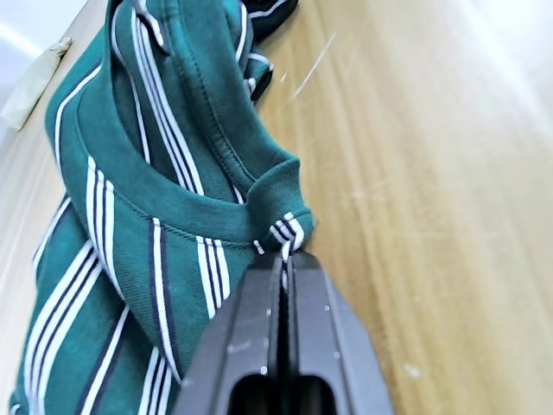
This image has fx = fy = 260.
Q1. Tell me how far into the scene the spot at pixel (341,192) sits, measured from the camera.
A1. about 10.9 centimetres

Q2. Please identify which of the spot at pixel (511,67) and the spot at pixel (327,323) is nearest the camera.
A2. the spot at pixel (327,323)

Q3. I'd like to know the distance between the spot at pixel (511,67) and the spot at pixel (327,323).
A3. about 10.8 centimetres

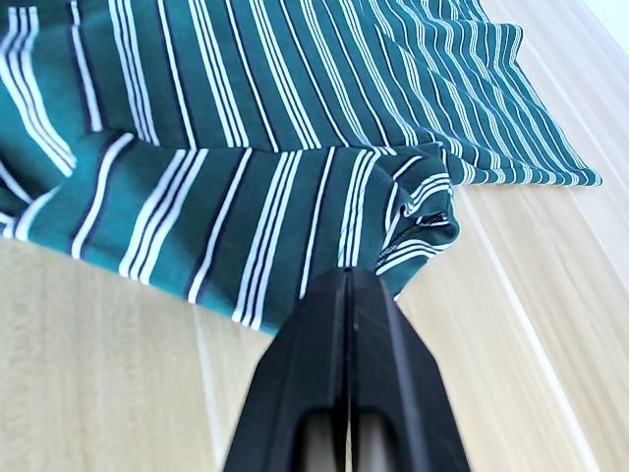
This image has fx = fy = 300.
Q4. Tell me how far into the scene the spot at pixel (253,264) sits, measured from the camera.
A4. about 12.1 centimetres

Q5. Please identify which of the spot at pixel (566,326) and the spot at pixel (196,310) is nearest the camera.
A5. the spot at pixel (196,310)

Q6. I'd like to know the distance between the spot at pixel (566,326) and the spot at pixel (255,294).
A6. about 21.3 centimetres

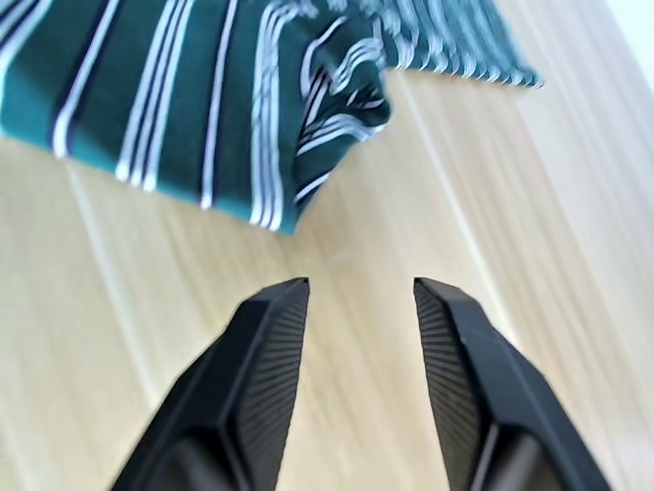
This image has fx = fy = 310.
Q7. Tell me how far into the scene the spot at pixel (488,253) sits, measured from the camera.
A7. about 21.3 centimetres

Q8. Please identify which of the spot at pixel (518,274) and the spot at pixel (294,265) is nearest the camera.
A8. the spot at pixel (294,265)

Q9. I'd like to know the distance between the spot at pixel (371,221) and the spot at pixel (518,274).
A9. about 12.8 centimetres

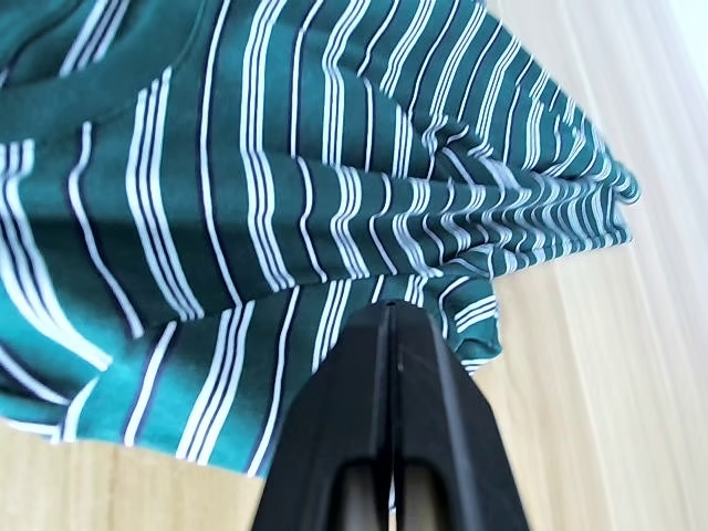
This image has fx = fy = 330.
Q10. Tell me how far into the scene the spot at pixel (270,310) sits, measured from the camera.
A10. about 13.8 centimetres

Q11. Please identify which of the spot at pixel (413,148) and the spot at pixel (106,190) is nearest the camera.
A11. the spot at pixel (106,190)

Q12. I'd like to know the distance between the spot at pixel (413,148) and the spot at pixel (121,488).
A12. about 20.0 centimetres

